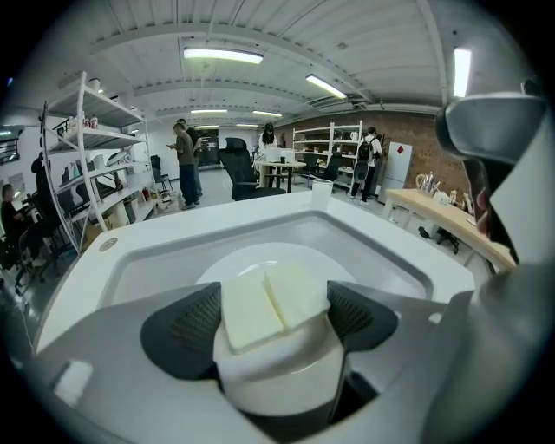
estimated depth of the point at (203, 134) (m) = 3.58
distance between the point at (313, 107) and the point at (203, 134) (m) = 3.53
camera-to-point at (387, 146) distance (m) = 1.79
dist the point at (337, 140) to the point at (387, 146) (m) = 1.01
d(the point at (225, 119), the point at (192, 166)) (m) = 3.40
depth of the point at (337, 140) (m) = 2.40
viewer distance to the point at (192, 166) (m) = 1.54
